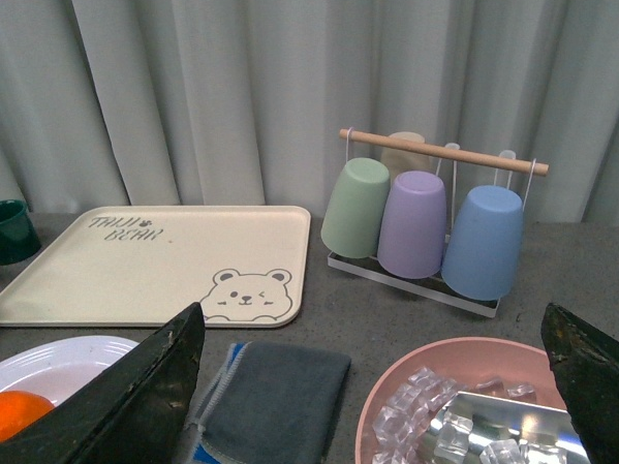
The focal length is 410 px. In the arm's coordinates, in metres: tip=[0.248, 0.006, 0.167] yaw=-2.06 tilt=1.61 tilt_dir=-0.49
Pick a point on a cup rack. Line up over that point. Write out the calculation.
Cup rack: pixel (432, 287)
Spot straight below the gripper: below the picture
Error right in the picture ≈ 0.106 m
Error up in the picture ≈ 0.332 m
Picture right, in the arm's axes = (cos(yaw), sin(yaw)) = (cos(-2.06), sin(-2.06)) = (-0.470, -0.883)
Picture up, in the arm's axes = (-sin(yaw), cos(yaw)) = (0.883, -0.470)
Move = error right × picture right + error up × picture up = 0.106 × (-0.470, -0.883) + 0.332 × (0.883, -0.470) = (0.243, -0.250) m
Target = tip + move = (0.248, 0.006) + (0.243, -0.250) = (0.491, -0.244) m
Distance to move = √(0.243² + (-0.250)²) = 0.349 m
Lined up already (within 0.02 m)? 0.349 ≥ 0.02, so no
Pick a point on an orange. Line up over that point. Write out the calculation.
Orange: pixel (22, 407)
Spot straight below the gripper: below the picture
Error right in the picture ≈ -0.265 m
Error up in the picture ≈ 0.142 m
Picture right, in the arm's axes = (cos(yaw), sin(yaw)) = (cos(-2.06), sin(-2.06)) = (-0.470, -0.883)
Picture up, in the arm's axes = (-sin(yaw), cos(yaw)) = (0.883, -0.470)
Move = error right × picture right + error up × picture up = -0.265 × (-0.470, -0.883) + 0.142 × (0.883, -0.470) = (0.250, 0.167) m
Target = tip + move = (0.248, 0.006) + (0.250, 0.167) = (0.498, 0.173) m
Distance to move = √(0.250² + 0.167²) = 0.301 m
Lined up already (within 0.02 m)? 0.301 ≥ 0.02, so no
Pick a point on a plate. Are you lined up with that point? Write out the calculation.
Plate: pixel (54, 370)
Spot straight below the gripper: below the picture
Error right in the picture ≈ -0.291 m
Error up in the picture ≈ 0.208 m
Picture right, in the arm's axes = (cos(yaw), sin(yaw)) = (cos(-2.06), sin(-2.06)) = (-0.470, -0.883)
Picture up, in the arm's axes = (-sin(yaw), cos(yaw)) = (0.883, -0.470)
Move = error right × picture right + error up × picture up = -0.291 × (-0.470, -0.883) + 0.208 × (0.883, -0.470) = (0.320, 0.159) m
Target = tip + move = (0.248, 0.006) + (0.320, 0.159) = (0.568, 0.165) m
Distance to move = √(0.320² + 0.159²) = 0.357 m
Lined up (within 0.02 m)? 0.357 ≥ 0.02, so no
